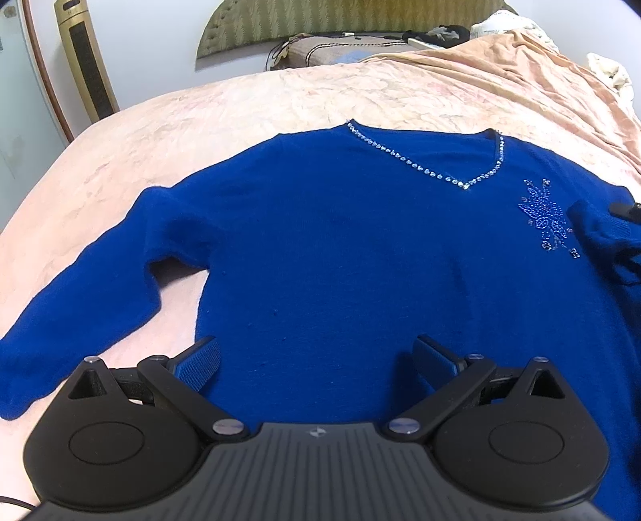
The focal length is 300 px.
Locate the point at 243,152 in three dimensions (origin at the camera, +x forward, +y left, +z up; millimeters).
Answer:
(291, 76, 116)

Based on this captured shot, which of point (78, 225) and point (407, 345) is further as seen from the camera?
point (78, 225)

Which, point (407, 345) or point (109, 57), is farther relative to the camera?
point (109, 57)

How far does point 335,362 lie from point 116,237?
215mm

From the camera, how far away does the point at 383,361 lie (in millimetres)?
149

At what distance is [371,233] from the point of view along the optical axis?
0.205 metres

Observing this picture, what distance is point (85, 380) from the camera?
7.0 cm

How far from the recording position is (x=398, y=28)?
3.716 ft

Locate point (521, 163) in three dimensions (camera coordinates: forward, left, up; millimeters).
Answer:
(265, -234, 113)

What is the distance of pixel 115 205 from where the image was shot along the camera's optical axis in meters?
0.269

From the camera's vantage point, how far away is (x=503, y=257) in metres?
0.186

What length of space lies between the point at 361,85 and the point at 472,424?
0.515 meters

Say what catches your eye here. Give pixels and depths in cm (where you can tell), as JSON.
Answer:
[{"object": "bright blue V-neck sweater", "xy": [341, 249], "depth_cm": 19.9}, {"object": "rumpled peach blanket", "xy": [521, 72], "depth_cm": 46.3}, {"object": "green padded headboard", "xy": [341, 20], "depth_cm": 104.8}, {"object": "gold tower fan", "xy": [86, 60]}, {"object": "pink bedspread", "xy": [200, 120], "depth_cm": 39.0}]

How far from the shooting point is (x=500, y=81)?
16.49 inches

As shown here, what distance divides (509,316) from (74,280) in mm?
333

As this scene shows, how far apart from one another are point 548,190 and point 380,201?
0.197 m

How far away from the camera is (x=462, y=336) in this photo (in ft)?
0.502

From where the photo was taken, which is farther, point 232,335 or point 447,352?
point 232,335
